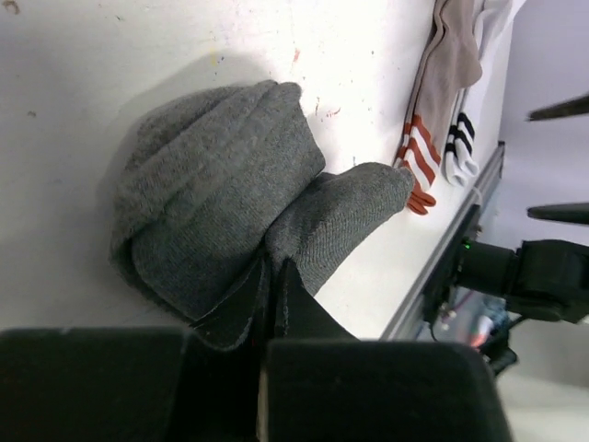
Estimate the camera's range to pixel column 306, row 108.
About 6.7in from the camera.

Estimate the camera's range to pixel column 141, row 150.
About 4.3in from the camera.

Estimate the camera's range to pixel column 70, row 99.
About 3.6in from the camera.

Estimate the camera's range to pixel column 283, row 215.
About 5.9in from the camera.

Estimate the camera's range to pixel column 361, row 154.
About 8.8in from the camera.

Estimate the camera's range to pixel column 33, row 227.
About 3.6in from the camera.

